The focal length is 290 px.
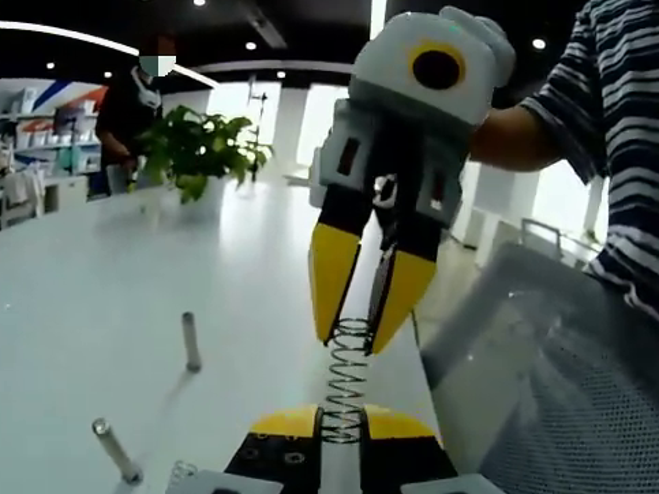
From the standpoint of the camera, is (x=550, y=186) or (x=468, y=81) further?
(x=550, y=186)

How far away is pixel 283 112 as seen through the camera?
469.4cm

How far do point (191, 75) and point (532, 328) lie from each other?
596.0cm

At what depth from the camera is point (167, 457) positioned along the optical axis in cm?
13.7

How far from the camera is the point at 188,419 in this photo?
17.6 cm

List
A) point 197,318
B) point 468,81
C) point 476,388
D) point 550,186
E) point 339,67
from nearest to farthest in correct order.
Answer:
point 468,81
point 476,388
point 197,318
point 550,186
point 339,67

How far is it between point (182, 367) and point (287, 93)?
5.27 metres

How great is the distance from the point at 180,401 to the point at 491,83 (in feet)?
1.00

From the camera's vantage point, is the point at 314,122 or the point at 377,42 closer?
the point at 377,42

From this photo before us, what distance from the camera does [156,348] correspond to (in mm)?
246

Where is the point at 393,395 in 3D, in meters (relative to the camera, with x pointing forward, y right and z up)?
(0.240, 0.059, -0.138)

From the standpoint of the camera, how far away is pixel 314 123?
186.05 inches

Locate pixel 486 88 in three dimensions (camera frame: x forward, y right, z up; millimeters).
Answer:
(117, 78, 84)

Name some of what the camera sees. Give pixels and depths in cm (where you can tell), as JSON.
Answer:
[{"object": "potted plant", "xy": [193, 150], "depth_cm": 68.8}, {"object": "spring", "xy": [344, 384]}]

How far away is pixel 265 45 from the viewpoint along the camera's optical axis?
3809 mm

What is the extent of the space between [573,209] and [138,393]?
174.17 inches

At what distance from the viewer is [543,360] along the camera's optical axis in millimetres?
185

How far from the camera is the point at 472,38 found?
10.2 cm
